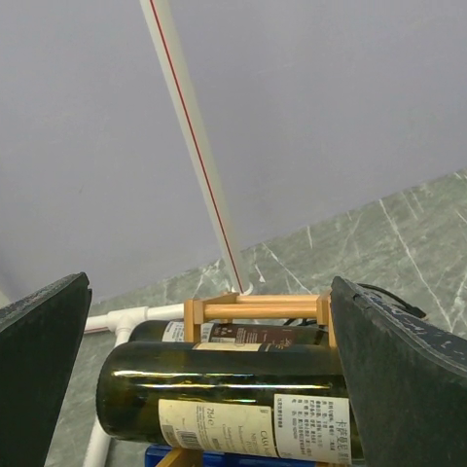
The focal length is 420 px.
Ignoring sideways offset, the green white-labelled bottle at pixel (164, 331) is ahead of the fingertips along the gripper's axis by 10.2 centimeters.
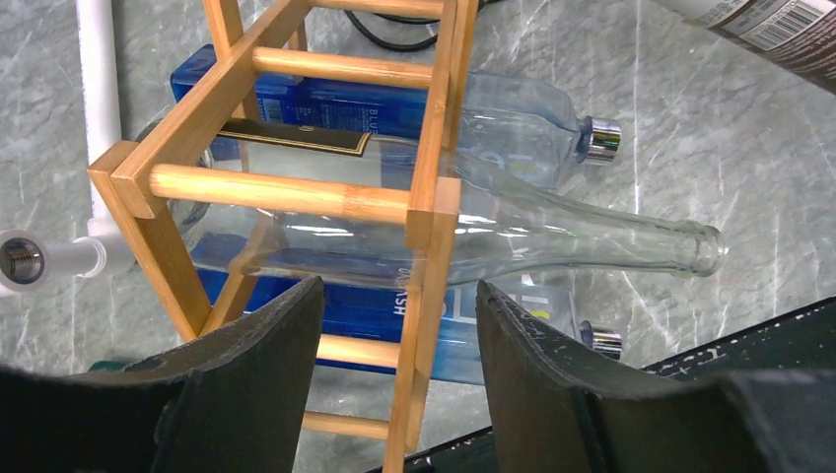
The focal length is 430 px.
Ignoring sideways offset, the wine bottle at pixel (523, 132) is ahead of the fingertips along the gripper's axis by 15.6 centimeters.
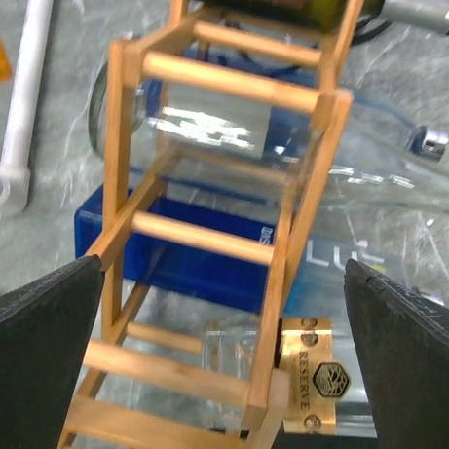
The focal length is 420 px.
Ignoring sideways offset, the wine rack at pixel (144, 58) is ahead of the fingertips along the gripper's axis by 12.4 centimeters.
